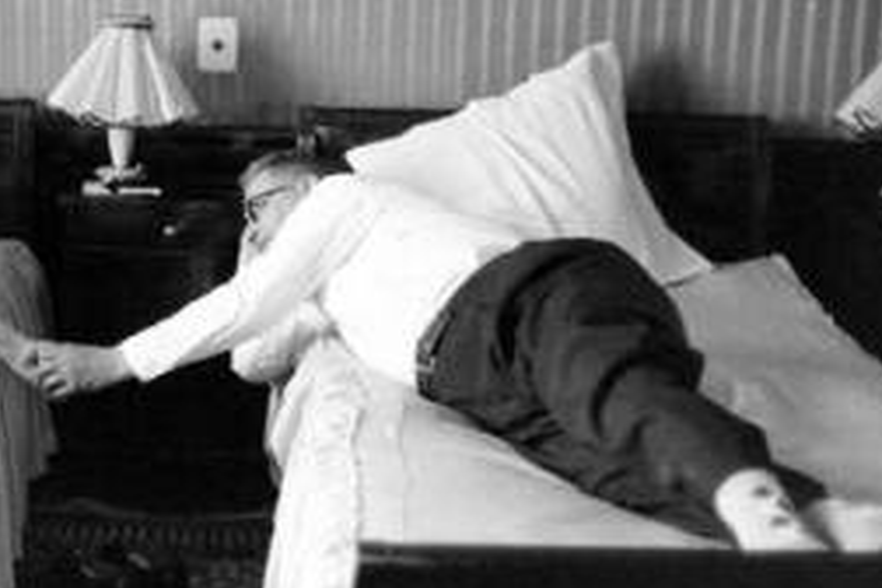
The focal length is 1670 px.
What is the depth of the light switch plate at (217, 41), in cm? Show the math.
Opposite edges: (217, 16), (217, 74)
Real size ≈ 11.8 cm
Size in the image = 74 − 16 = 58 px
Depth = focal length × real size ÷ size in the image = 1670 × 11.8 ÷ 58 = 339.8 cm
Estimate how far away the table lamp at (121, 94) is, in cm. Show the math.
Opposite edges: (76, 56), (144, 186)
Real size ≈ 28.3 cm
Size in the image = √((144 − 76)² + (186 − 56)²) = 147 px
Depth = focal length × real size ÷ size in the image = 1670 × 28.3 ÷ 147 = 321.5 cm
